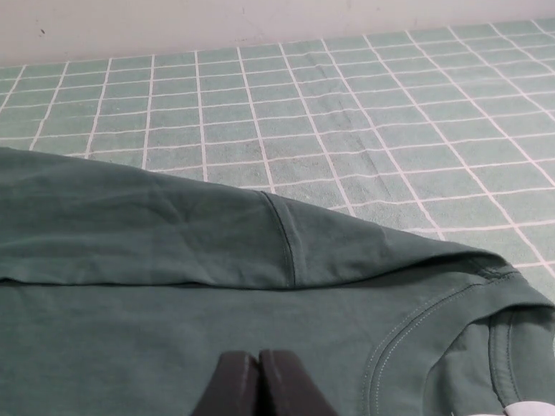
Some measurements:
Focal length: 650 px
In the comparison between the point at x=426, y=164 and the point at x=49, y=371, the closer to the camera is the point at x=49, y=371.
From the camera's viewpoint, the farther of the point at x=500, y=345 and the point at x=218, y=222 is the point at x=218, y=222.
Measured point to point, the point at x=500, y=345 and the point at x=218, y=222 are 17.9 cm apart.
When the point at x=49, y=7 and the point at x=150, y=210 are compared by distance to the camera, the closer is the point at x=150, y=210.
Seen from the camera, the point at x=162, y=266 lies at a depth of 39.3 cm.
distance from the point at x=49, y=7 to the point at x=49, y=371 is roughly 50.5 cm
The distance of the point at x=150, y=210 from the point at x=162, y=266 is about 4.7 cm.
